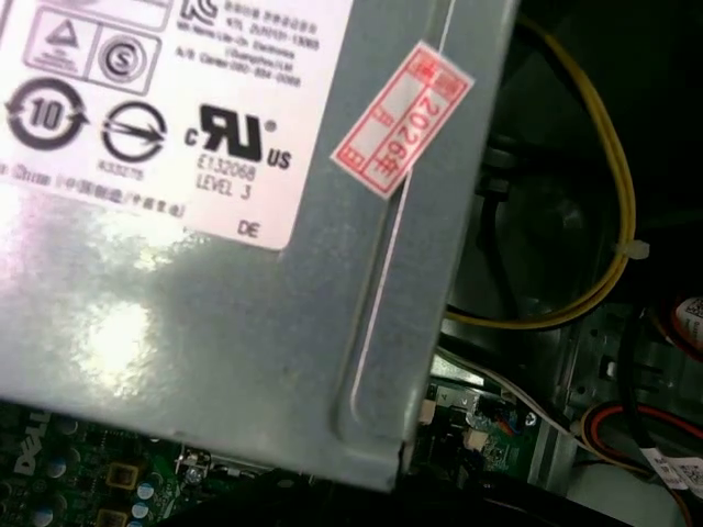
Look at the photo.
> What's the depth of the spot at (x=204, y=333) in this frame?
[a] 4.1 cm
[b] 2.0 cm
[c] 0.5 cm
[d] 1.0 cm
[a] 4.1 cm
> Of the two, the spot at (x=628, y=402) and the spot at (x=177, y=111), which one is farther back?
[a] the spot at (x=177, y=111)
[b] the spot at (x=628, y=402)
[b] the spot at (x=628, y=402)
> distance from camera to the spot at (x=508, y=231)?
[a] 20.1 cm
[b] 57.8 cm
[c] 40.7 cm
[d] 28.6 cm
[a] 20.1 cm
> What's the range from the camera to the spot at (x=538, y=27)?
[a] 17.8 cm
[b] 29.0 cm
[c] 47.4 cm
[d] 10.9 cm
[d] 10.9 cm
